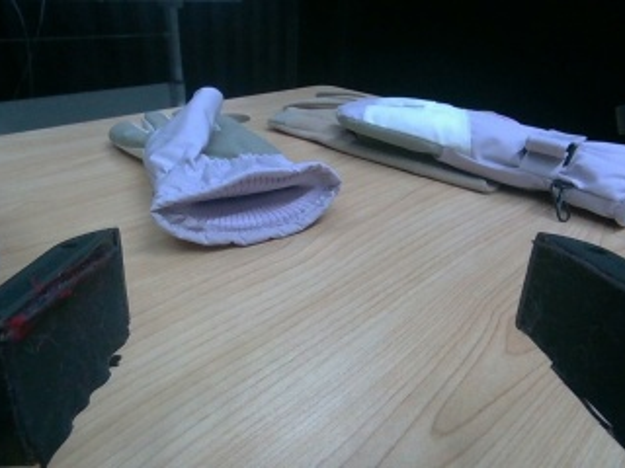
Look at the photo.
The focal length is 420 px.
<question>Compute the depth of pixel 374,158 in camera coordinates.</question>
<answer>About 0.38 m.</answer>
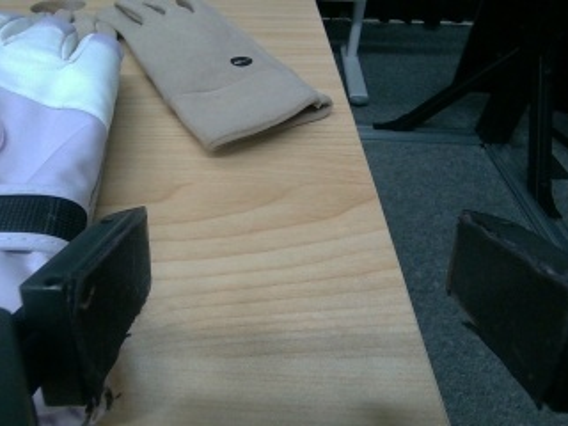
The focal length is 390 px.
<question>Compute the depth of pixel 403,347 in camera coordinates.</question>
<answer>About 0.13 m.</answer>
